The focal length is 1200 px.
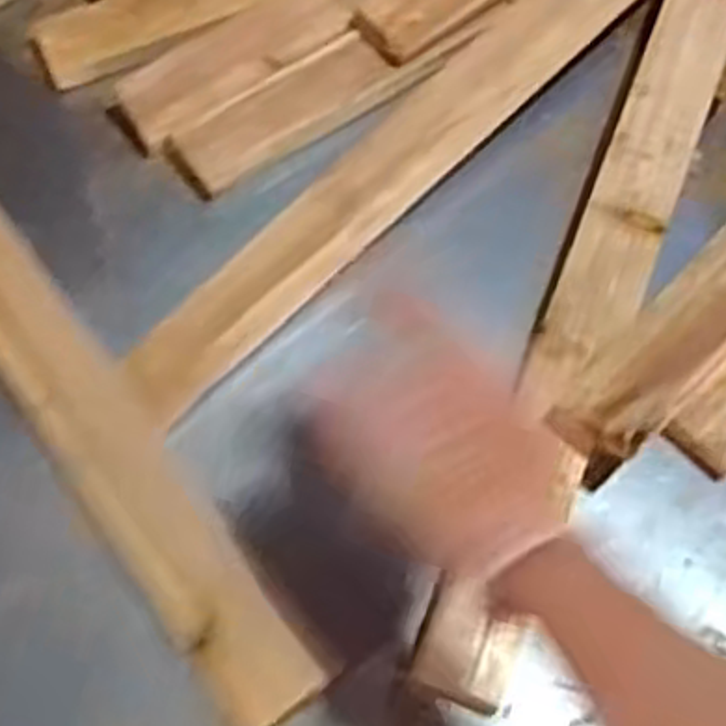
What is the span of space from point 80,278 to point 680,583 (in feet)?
1.310

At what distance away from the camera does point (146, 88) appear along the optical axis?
792mm

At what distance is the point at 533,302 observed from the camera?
73.8 centimetres

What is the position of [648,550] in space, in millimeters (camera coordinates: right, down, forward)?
(160, 105, 683)

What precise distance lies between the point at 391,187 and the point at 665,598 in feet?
0.961

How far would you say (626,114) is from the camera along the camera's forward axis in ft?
2.534

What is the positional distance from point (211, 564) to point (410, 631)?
0.112m

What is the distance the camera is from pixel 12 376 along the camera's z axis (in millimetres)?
702

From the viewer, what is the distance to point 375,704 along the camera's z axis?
629 mm

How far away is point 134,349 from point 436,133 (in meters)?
0.234

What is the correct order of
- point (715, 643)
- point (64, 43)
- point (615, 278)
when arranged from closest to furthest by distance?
point (715, 643) → point (615, 278) → point (64, 43)

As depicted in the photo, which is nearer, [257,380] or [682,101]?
[257,380]

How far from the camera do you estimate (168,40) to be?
0.810 m

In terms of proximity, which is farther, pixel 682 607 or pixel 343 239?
pixel 343 239

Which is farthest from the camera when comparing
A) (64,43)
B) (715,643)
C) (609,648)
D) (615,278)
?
(64,43)

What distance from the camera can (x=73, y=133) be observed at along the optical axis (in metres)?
0.791

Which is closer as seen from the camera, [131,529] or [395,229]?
[131,529]

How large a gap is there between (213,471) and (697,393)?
11.22 inches

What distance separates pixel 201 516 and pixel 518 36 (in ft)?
1.215

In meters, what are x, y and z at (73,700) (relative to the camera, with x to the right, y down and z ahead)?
(-0.155, 0.181, 0.640)

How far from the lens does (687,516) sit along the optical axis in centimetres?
69.6

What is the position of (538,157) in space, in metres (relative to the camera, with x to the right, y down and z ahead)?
(0.120, -0.140, 0.816)

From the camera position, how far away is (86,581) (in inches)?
25.84
